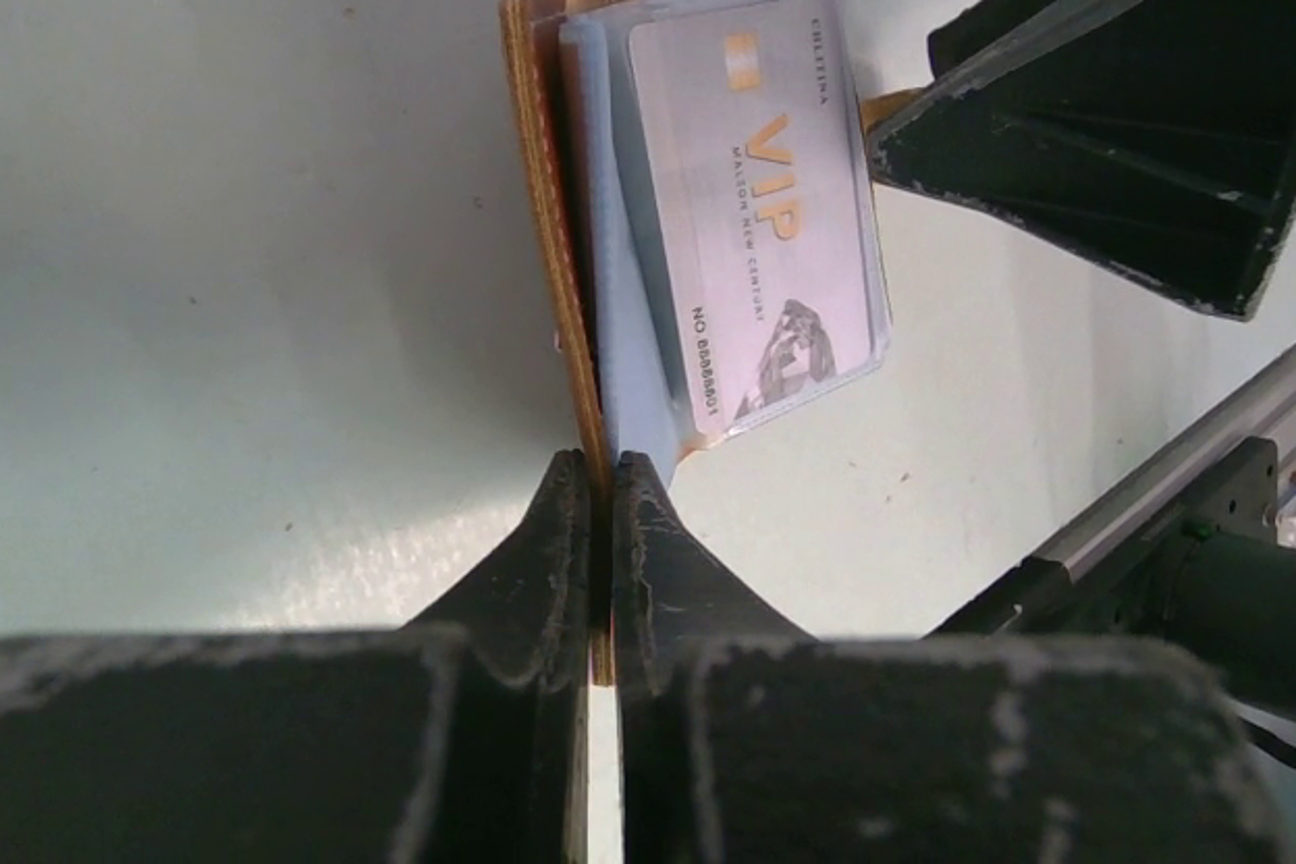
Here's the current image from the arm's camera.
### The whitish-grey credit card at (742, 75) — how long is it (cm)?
Approximately 8.3 cm.

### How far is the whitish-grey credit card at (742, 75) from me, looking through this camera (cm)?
The whitish-grey credit card at (742, 75) sits about 18.2 cm away.

